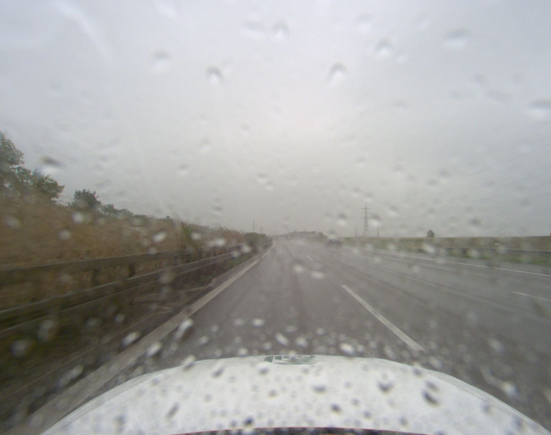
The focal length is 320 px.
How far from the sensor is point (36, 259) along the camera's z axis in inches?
177

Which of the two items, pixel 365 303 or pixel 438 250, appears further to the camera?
pixel 438 250

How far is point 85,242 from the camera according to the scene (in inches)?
217

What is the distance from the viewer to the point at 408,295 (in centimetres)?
798

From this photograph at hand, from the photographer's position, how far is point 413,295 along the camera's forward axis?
26.4 feet

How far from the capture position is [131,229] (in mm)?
8394

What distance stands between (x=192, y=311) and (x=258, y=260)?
15.3 m

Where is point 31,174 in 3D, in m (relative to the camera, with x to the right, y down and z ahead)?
(-30.01, -5.09, 40.33)

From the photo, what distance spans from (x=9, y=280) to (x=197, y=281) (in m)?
7.02

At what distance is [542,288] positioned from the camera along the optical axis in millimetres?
8688

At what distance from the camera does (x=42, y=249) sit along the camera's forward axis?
4310 millimetres

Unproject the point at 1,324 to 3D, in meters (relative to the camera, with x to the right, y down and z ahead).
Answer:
(-2.92, 1.14, 3.42)

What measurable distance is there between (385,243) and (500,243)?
31.1 metres

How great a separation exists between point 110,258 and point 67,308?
2212 mm

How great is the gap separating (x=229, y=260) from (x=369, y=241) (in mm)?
38474

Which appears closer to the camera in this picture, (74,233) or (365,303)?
(74,233)

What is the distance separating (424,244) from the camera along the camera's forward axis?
32487 millimetres

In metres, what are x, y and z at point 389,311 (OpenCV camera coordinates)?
(2.30, 1.88, 6.18)

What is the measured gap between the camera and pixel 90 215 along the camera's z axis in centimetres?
593

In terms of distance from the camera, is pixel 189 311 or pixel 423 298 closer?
pixel 189 311

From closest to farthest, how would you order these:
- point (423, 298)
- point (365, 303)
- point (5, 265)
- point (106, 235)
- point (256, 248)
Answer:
1. point (5, 265)
2. point (106, 235)
3. point (365, 303)
4. point (423, 298)
5. point (256, 248)

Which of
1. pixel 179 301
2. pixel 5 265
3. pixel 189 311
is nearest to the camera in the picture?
pixel 5 265

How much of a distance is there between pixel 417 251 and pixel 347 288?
26.8m
